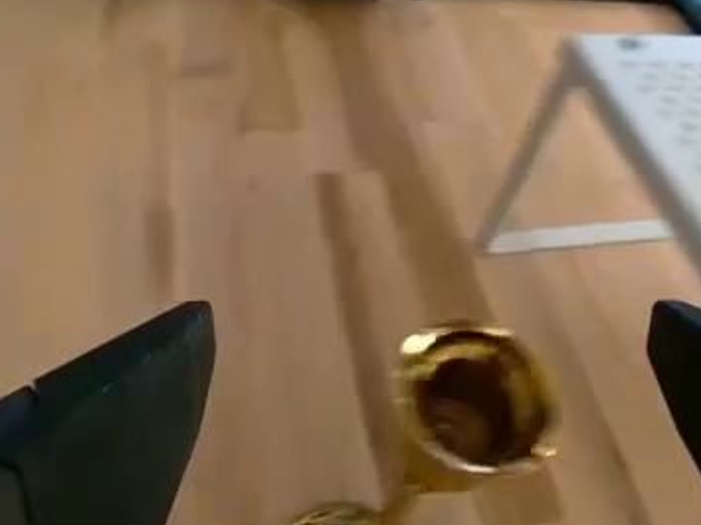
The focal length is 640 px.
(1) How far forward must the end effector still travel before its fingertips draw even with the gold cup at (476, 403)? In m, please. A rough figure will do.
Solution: Looks like 0.02 m.
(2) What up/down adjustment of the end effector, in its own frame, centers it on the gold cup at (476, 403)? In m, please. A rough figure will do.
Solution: Around 0.03 m down, I think.
